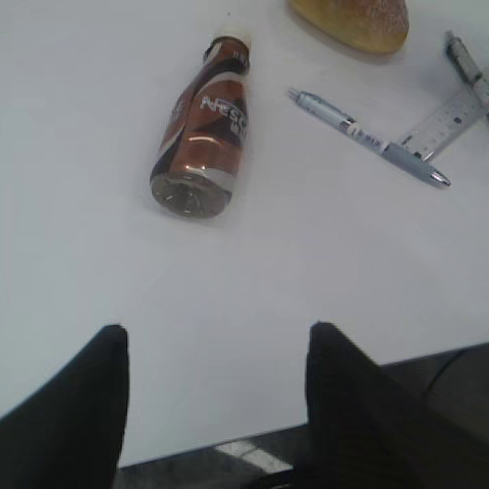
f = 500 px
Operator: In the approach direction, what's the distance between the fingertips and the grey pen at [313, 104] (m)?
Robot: 0.324 metres from the fingertips.
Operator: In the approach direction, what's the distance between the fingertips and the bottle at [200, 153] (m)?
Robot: 0.223 metres from the fingertips.
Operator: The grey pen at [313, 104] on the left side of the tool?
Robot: No
